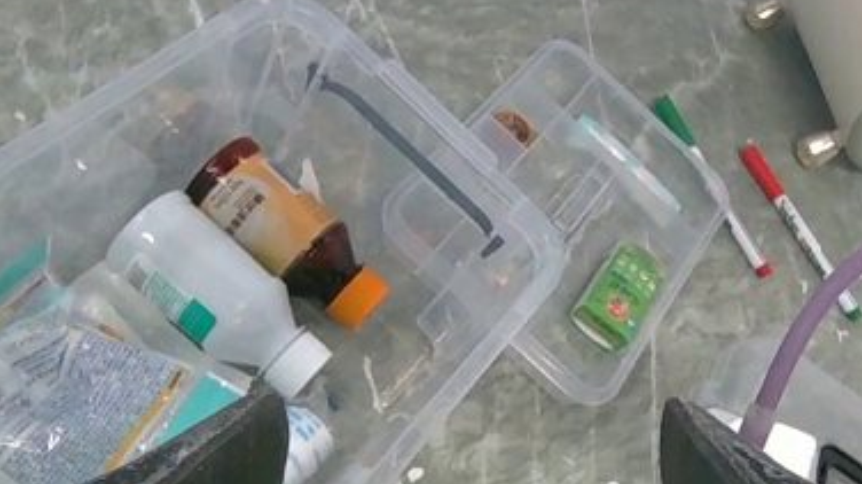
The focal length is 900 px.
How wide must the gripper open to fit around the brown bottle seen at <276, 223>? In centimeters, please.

That'd be about 3.8cm.

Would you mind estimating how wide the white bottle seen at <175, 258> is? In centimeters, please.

The white bottle seen at <175, 258>: about 4.3cm.

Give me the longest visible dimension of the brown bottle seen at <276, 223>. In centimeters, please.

I'd say 10.0cm.

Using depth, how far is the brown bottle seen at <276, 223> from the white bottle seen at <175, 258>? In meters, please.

Roughly 0.049m in a straight line.

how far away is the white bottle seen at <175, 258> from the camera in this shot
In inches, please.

It's roughly 14.8in from the lens.

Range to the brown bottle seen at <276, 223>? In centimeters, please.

40.6cm, roughly.

